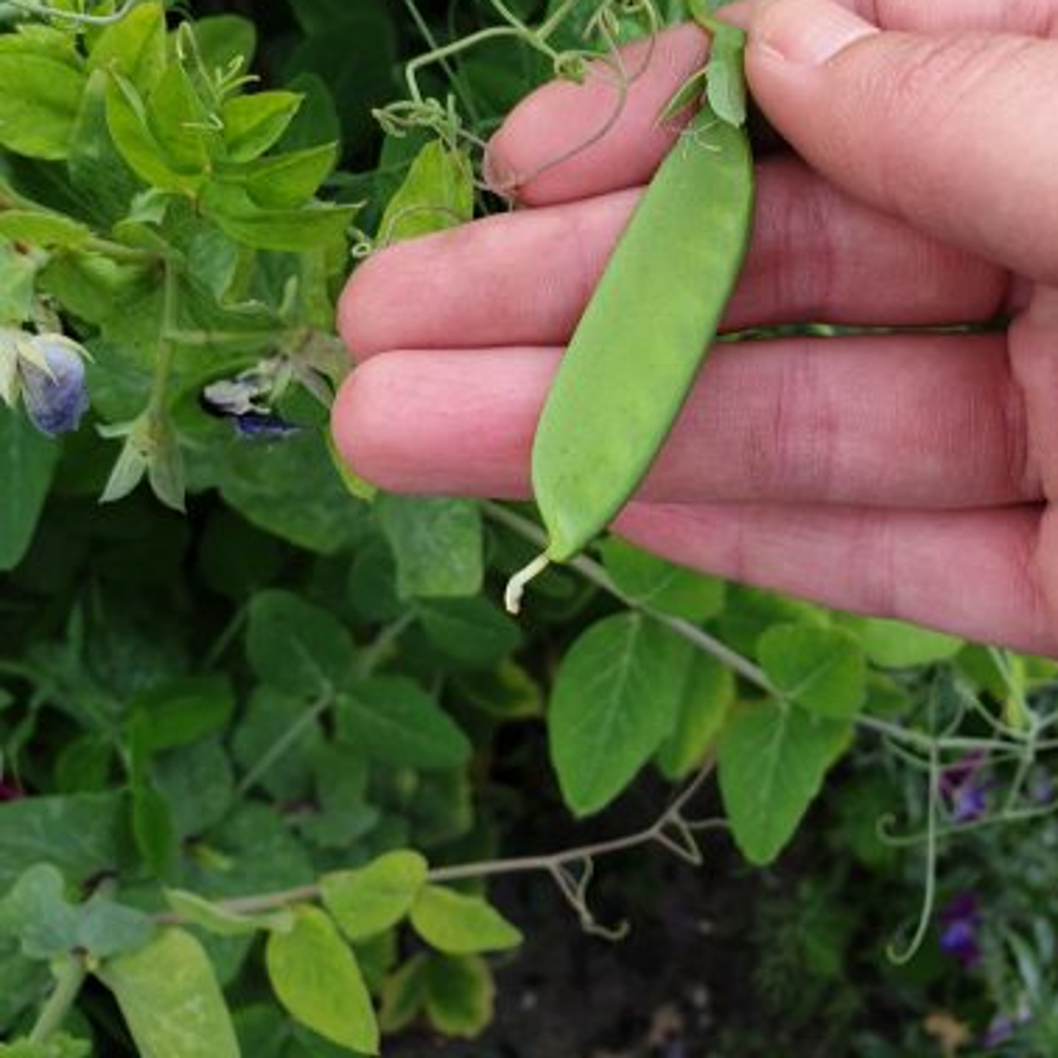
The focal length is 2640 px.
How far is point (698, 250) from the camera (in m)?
0.360
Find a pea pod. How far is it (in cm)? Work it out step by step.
Pixel: (642, 340)
Edges: (513, 603), (731, 127)
Apparent span = √((731 - 513)² + (603 - 127)²) = 524 px
True span ≈ 7.1 cm
Distance from the camera = focal length · true span / apparent span = 2640 · 7.1 / 524 = 35.8 cm
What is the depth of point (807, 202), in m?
0.410
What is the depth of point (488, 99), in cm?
46.4
